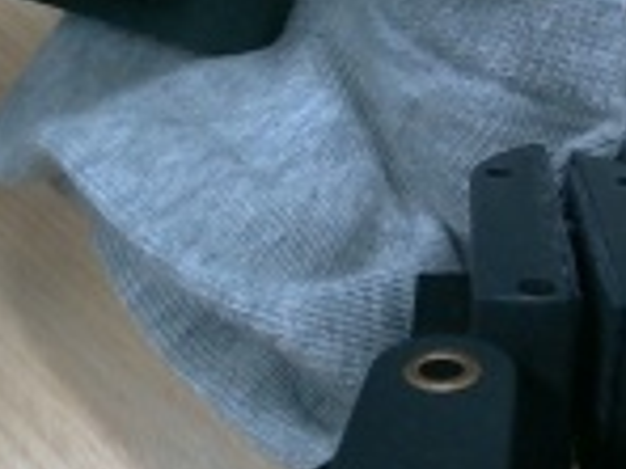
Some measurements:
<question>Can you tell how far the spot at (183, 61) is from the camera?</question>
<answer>104 millimetres</answer>
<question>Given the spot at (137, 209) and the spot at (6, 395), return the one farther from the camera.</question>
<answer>The spot at (6, 395)</answer>
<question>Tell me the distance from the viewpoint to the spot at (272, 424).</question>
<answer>100 millimetres</answer>
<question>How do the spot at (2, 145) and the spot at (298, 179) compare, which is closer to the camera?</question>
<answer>The spot at (298, 179)</answer>
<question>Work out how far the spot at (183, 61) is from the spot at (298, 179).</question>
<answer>19 millimetres</answer>
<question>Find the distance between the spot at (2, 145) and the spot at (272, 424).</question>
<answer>55 millimetres</answer>
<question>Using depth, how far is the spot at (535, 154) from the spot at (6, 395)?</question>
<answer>81 millimetres</answer>
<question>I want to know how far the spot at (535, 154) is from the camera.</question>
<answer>91 millimetres</answer>
